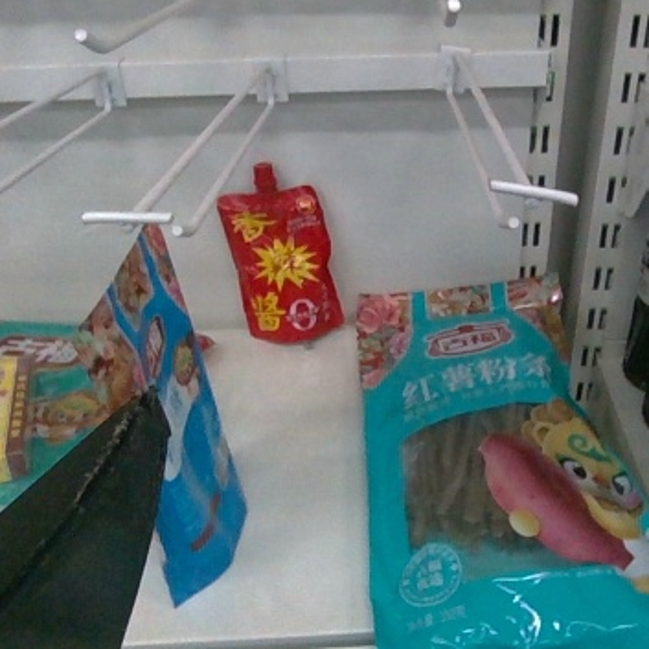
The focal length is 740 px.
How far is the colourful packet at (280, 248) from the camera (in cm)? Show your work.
Actual size: about 17.5 cm
Endpoints: (258, 164), (304, 341)
Apparent size = sqrt((304 - 258)^2 + (341 - 164)^2) = 183 px
Depth = focal length * actual size / apparent size = 740 * 17.5 / 183 = 70.8 cm
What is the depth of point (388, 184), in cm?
68.4
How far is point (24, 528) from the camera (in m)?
0.072
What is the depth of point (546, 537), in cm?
46.7
